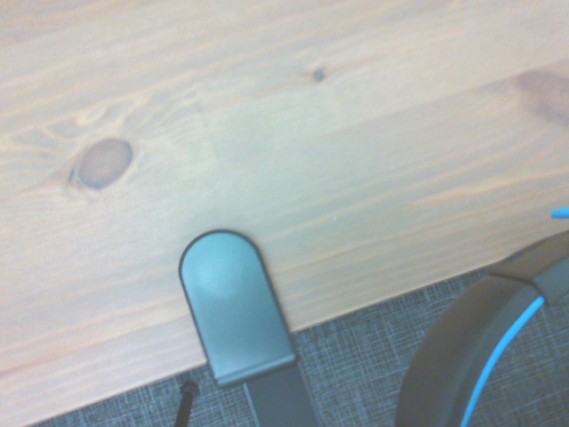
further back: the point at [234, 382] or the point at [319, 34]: The point at [319, 34]
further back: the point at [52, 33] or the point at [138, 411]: The point at [138, 411]
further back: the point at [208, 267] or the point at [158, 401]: The point at [158, 401]
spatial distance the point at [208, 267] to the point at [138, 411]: 82.6 cm
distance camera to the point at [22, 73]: 25.9 cm
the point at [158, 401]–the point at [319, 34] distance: 85.2 cm
